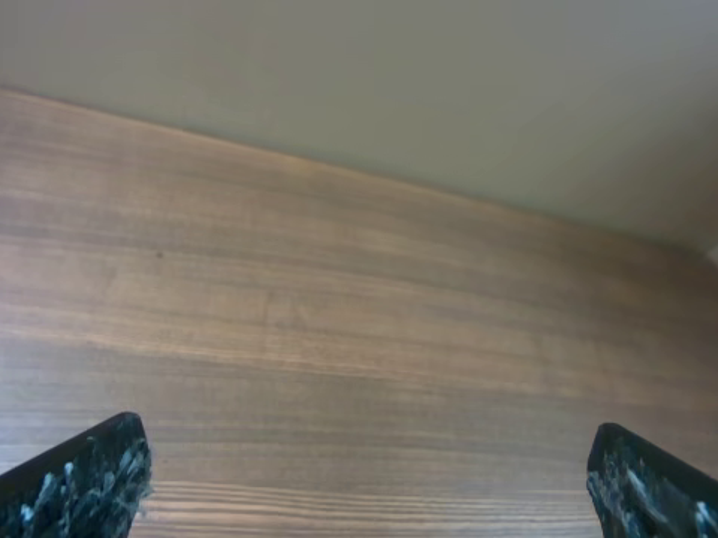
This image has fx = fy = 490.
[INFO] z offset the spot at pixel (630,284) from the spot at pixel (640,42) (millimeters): 162
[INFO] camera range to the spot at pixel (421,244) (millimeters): 724
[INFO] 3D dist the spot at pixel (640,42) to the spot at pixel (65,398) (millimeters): 834
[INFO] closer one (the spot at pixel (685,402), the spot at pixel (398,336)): spot at pixel (398,336)
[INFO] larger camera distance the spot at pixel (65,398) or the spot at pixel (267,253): spot at pixel (267,253)
